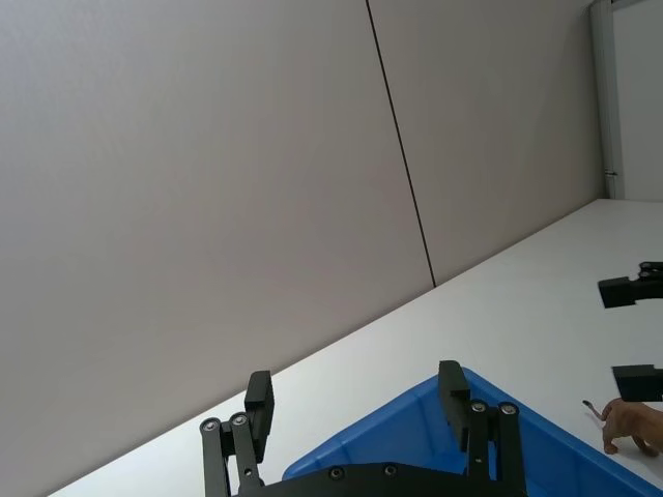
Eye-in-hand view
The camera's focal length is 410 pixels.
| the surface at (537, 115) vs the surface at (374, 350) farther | surface at (537, 115) |
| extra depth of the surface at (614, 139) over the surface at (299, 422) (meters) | 0.28 |
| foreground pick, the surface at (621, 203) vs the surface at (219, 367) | surface at (219, 367) |
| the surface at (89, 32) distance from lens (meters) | 0.41 |
